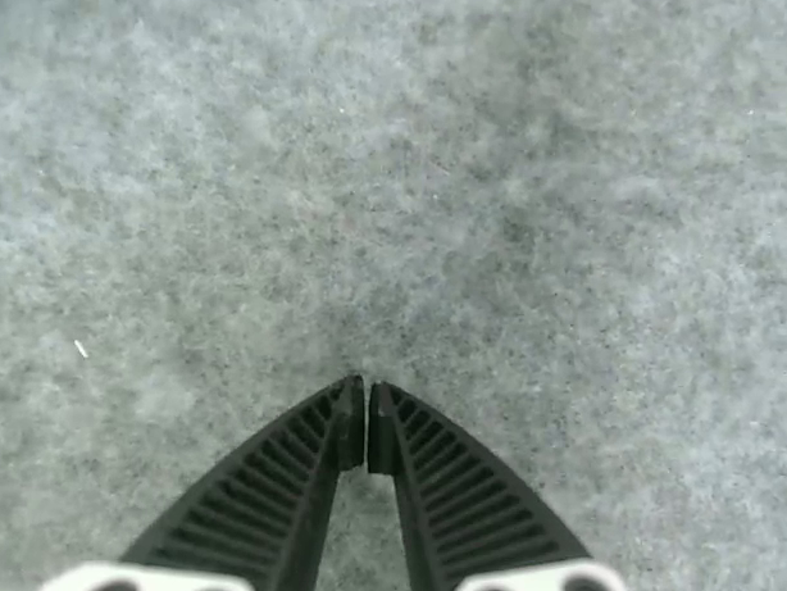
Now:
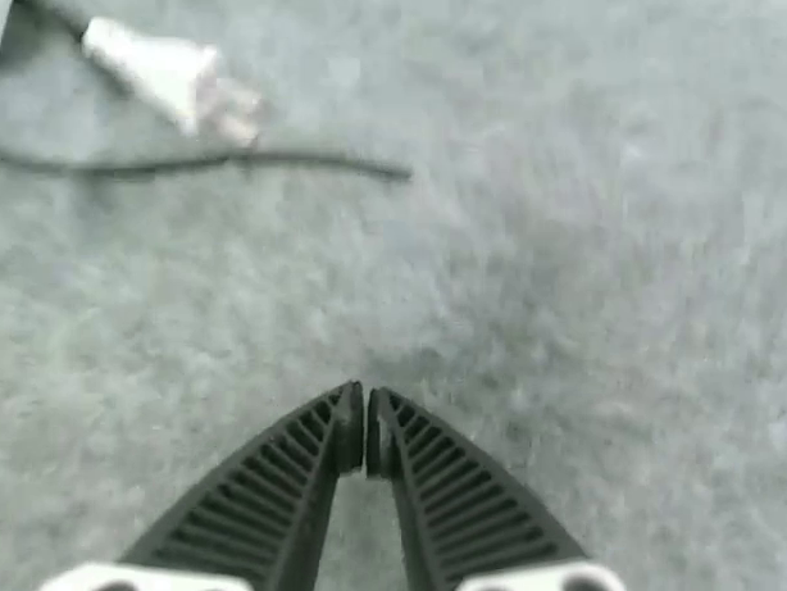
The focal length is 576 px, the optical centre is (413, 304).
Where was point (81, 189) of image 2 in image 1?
out of view
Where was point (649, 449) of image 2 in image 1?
[680, 231]
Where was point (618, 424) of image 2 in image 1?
[642, 207]
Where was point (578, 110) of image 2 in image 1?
out of view
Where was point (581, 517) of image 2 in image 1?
[598, 317]
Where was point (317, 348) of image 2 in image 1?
[261, 155]
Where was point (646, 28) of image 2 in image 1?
out of view
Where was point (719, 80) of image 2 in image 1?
out of view
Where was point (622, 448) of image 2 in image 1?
[647, 234]
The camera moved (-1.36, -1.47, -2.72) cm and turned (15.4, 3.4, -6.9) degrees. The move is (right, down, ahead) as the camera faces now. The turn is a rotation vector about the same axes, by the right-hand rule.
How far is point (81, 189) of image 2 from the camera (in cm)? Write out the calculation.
In image 1: out of view, so can't triangulate
Estimated depth ≈ 16.0 cm
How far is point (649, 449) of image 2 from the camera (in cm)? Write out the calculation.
In image 1: (680, 231)
Lens distortion: small
Corrected for the turn = (680, 231) rotated by (-15.4, -3.4, 6.9) degrees = (639, 417)
Parallax in y = 417 - 449 = -32 px
Pixels from centre = 417 - 304 = 113 px
Depth = (focal length × move down - pixels from centre × move ahead) / parallax = (576 × (-1.47) - 113 × (-2.72)) / (-32) = (-846.72 - (-307.36)) / (-32) = -539.36 / (-32) = 16.9 cm
